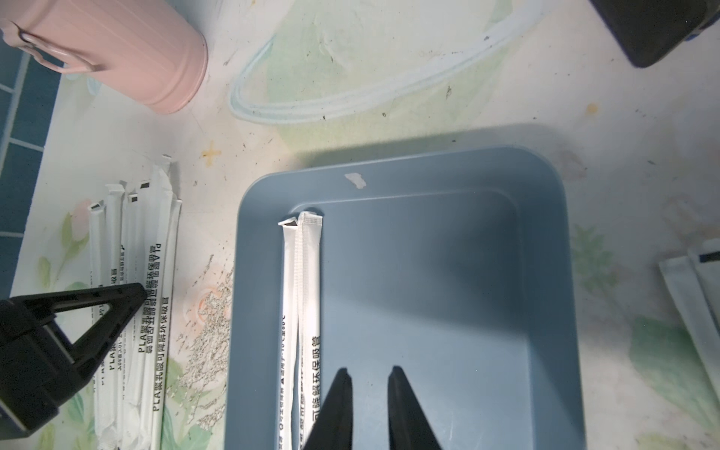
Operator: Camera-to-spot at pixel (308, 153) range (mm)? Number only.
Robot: 208
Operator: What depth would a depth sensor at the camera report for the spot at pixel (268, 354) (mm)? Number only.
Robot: 184
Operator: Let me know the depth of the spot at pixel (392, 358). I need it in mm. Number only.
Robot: 168
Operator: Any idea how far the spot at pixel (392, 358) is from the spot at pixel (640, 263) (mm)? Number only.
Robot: 149
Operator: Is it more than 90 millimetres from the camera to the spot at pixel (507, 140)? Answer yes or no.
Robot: Yes.
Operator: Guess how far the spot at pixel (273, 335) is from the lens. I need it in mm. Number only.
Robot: 190
